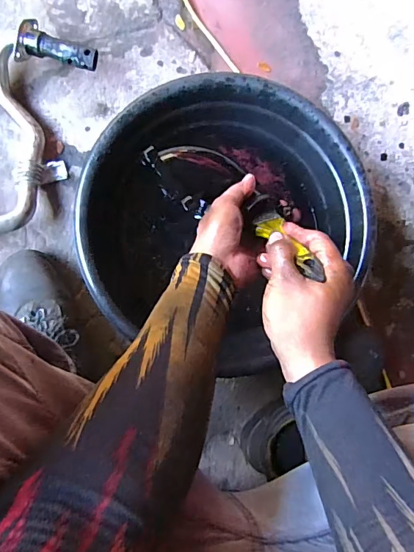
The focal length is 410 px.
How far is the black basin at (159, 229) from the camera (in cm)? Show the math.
Opposite edges: (224, 73), (224, 377)
True size parallel to the image plane ≈ 44.5 cm
Size in the image = 377 - 73 = 304 px
Depth = focal length * true size / size in the image = 410 * 44.5 / 304 = 60.0 cm
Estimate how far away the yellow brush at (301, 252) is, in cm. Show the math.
Opposite edges: (258, 218), (325, 280)
True size parallel to the image plane ≈ 9.1 cm
Size in the image = sqrt((325 - 258)^2 + (280 - 218)^2) = 91 px
Depth = focal length * true size / size in the image = 410 * 9.1 / 91 = 41.0 cm
